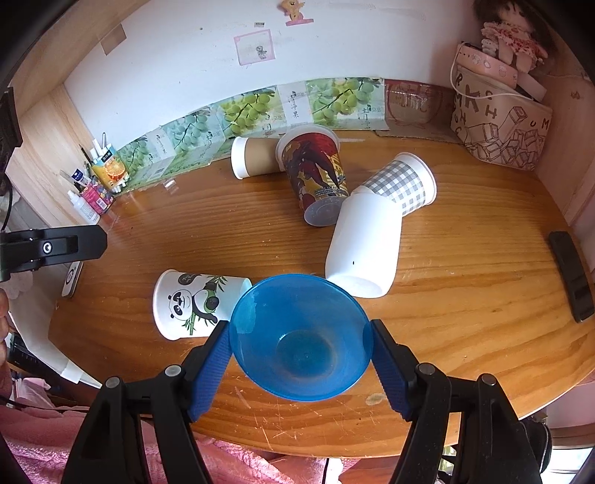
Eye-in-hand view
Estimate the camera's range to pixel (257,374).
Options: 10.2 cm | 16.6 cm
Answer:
10.2 cm
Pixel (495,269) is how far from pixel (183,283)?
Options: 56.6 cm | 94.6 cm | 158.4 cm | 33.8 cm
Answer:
33.8 cm
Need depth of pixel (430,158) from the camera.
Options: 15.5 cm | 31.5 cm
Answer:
31.5 cm
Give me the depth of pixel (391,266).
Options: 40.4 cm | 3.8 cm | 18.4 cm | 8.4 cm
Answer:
18.4 cm
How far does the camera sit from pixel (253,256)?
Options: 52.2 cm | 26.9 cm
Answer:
26.9 cm
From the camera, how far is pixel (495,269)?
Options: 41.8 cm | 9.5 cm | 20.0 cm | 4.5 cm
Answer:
20.0 cm
